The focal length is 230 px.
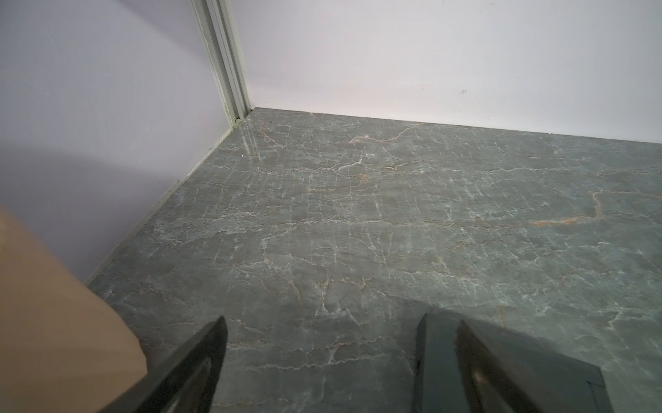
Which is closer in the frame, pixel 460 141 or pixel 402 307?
pixel 402 307

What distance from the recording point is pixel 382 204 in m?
0.264

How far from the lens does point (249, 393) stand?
0.151 meters

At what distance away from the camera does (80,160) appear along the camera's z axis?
0.755 ft

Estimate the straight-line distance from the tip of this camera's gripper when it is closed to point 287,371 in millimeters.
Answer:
92

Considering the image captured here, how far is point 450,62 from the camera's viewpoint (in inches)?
13.93

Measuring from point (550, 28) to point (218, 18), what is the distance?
1.543 ft

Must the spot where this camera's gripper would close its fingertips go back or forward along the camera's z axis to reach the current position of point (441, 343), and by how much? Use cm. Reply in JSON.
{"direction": "forward", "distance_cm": 5.2}

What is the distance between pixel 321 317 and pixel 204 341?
11.4 cm

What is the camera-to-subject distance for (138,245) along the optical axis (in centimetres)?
23.0

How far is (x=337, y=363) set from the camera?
162 millimetres

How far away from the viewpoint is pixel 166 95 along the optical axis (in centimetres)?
31.0

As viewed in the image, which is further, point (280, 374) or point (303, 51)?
point (303, 51)

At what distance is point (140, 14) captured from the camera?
0.267 meters

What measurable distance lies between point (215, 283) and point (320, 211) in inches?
4.65

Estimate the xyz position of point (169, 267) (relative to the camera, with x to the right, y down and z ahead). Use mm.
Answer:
(-151, 55, 213)

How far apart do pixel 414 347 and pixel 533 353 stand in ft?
0.230

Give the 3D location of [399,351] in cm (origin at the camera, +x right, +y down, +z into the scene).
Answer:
(4.6, 9.9, 16.7)

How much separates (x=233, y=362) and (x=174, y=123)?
30.7 centimetres

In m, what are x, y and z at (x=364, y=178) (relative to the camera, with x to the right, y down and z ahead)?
(0.037, -0.029, 0.295)

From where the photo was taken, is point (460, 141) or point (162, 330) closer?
point (162, 330)

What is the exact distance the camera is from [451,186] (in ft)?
0.933

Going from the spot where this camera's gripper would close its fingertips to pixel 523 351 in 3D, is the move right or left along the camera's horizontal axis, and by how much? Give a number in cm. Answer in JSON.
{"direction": "right", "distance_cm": 11.7}

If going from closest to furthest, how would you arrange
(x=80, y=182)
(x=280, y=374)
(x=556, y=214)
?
(x=280, y=374) < (x=80, y=182) < (x=556, y=214)

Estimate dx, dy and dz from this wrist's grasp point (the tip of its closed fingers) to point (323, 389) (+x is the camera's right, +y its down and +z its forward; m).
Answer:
(-0.007, 0.063, 0.058)

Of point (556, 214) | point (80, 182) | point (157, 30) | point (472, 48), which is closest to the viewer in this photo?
point (80, 182)

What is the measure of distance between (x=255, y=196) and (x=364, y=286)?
6.26 inches
